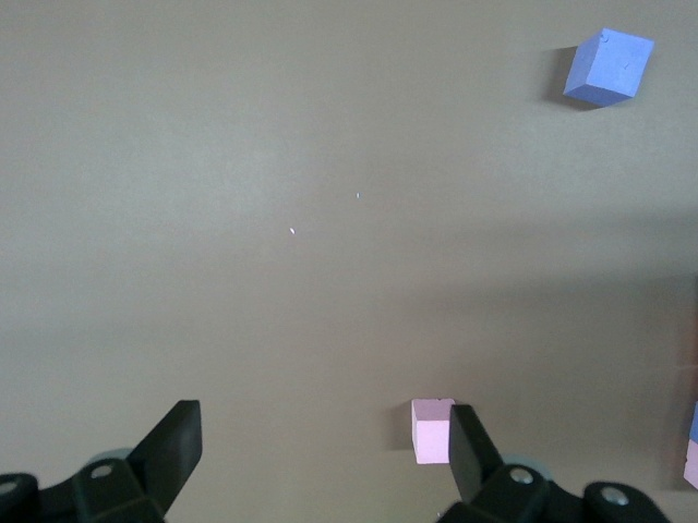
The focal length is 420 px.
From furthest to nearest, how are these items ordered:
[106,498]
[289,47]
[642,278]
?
1. [642,278]
2. [289,47]
3. [106,498]

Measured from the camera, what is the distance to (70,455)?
25.16 inches

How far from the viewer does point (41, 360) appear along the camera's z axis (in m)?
0.616

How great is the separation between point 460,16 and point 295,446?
632 millimetres

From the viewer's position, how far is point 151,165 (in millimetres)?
567

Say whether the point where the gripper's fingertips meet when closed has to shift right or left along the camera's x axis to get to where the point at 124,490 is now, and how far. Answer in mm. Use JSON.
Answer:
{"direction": "left", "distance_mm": 42}

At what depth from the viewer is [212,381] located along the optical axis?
61.5cm

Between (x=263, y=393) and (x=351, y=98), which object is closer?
(x=351, y=98)

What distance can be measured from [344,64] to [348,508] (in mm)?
637

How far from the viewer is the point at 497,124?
0.548 m

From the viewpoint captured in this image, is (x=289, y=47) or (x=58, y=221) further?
(x=58, y=221)

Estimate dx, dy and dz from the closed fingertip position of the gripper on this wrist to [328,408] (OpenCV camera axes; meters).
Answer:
(-0.024, 0.145, 0.452)

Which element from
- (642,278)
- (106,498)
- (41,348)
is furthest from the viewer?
(41,348)

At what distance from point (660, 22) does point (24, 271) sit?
0.908 m

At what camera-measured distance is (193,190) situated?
571 mm

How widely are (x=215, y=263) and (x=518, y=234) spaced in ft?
1.368

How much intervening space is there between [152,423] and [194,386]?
91mm

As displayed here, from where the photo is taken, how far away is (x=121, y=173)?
570 millimetres

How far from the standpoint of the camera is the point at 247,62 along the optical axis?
1.783 feet

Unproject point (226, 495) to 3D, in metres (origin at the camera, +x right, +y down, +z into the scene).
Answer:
(-0.193, 0.352, 0.643)

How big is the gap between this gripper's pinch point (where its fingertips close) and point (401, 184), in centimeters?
44.1

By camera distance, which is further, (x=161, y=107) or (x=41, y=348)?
(x=41, y=348)

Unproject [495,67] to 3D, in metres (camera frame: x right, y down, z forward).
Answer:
(0.183, -0.255, 0.537)

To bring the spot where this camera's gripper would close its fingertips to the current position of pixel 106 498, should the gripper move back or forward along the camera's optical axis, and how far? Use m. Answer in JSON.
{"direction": "back", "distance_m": 0.071}

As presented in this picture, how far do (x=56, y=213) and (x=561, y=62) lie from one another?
0.703 meters

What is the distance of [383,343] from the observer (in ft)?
1.966

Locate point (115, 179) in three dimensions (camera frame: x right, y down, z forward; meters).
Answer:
(-0.323, -0.118, 0.571)
